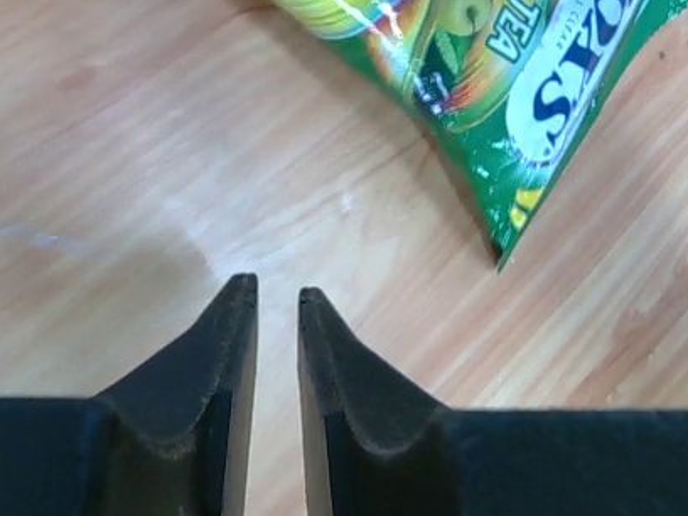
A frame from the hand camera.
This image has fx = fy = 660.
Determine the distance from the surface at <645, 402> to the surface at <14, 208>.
The 3D distance between the surface at <645, 402> and the surface at <14, 208> comes to 24.6 cm.

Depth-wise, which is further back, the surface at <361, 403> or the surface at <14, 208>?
Between the surface at <361, 403> and the surface at <14, 208>, the one lying at greater depth is the surface at <14, 208>.

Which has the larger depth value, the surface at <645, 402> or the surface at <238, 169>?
Of the surface at <645, 402> and the surface at <238, 169>, the one with the larger depth is the surface at <645, 402>.

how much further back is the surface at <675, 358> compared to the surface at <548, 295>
Along the optical axis, the surface at <675, 358> is offset behind the surface at <548, 295> by 3.8 cm.

